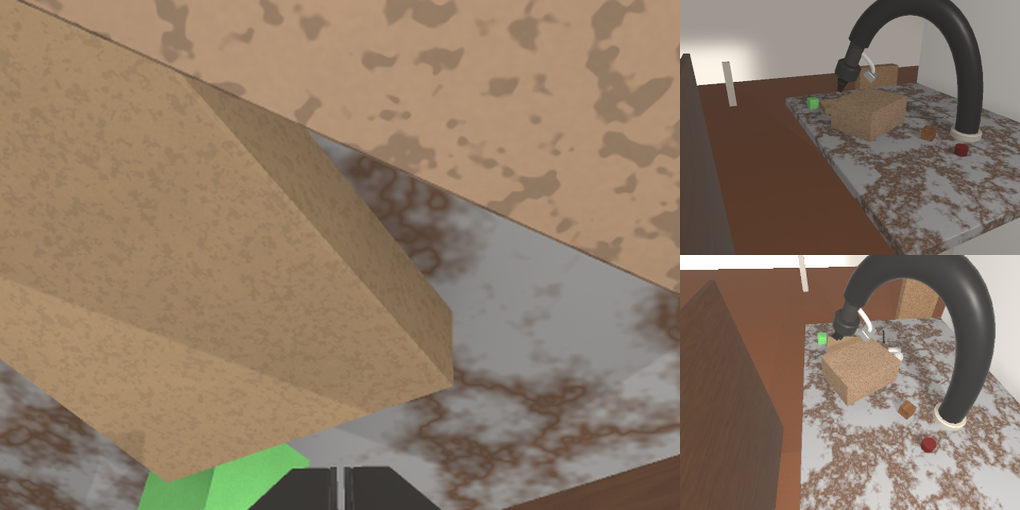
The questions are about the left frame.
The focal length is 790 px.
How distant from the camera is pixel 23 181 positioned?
15.6 cm

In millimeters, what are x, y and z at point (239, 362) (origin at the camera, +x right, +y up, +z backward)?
(-24, -25, -186)

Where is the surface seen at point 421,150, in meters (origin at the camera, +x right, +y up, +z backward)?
(0.007, 0.008, -0.064)

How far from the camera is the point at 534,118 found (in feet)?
0.20

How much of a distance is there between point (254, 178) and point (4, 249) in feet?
0.20

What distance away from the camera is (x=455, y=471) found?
0.828 ft

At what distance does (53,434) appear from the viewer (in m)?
0.26

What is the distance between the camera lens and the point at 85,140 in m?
0.15

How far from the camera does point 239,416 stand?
0.20 metres

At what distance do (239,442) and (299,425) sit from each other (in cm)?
1.9

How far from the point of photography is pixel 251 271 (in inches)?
6.54

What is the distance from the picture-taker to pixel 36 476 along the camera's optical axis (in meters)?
0.28

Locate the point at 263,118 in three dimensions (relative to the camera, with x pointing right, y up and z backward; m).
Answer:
(-0.015, 0.027, -0.156)

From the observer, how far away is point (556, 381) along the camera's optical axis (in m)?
0.22
